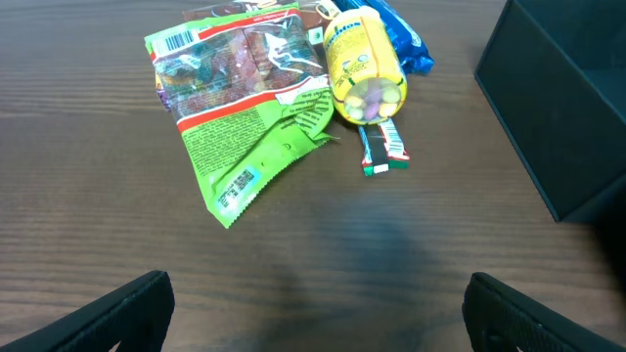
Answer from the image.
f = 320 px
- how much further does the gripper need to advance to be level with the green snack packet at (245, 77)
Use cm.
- About 19.5 centimetres.
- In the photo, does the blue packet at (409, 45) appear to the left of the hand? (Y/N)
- N.
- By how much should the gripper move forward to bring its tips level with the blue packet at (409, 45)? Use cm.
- About 26.1 centimetres.
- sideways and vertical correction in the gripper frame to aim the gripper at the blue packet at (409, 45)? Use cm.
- Right 9.1 centimetres / up 5.1 centimetres.
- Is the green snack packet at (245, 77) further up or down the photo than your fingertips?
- Up.
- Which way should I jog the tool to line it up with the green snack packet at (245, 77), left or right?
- Left.
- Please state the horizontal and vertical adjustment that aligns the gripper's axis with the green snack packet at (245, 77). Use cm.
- Left 5.7 centimetres / up 3.1 centimetres.
